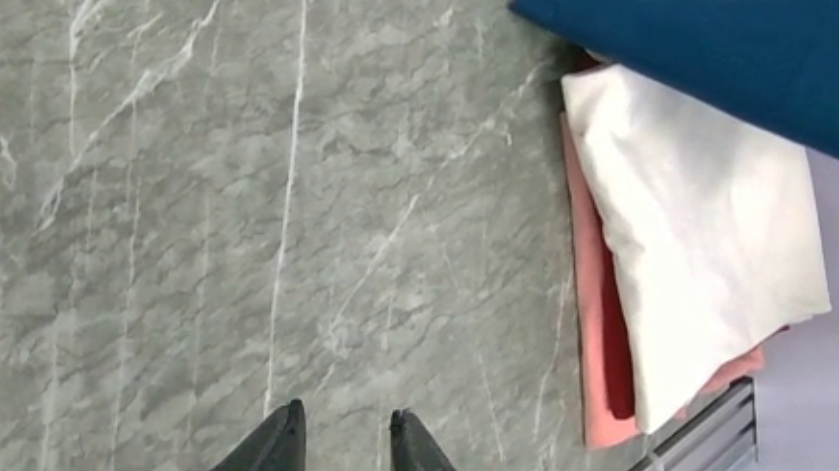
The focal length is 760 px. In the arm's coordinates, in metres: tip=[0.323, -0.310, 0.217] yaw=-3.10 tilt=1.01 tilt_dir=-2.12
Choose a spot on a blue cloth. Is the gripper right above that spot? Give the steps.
Blue cloth: pixel (834, 27)
Spot straight below the gripper: (34, 339)
Error right in the picture ≈ 0.340 m
Error up in the picture ≈ 0.154 m
Picture right, in the arm's axes = (cos(yaw), sin(yaw)) = (cos(-3.10), sin(-3.10)) = (-0.999, -0.042)
Picture up, in the arm's axes = (-sin(yaw), cos(yaw)) = (0.042, -0.999)
Move = error right × picture right + error up × picture up = 0.340 × (-0.999, -0.042) + 0.154 × (0.042, -0.999) = (-0.333, -0.168) m
Goal = tip + move = (0.323, -0.310) + (-0.333, -0.168) = (-0.010, -0.478) m
Length of the move = √((-0.333)² + (-0.168)²) = 0.373 m
Lined up (within 0.02 m)? 0.373 ≥ 0.02, so no
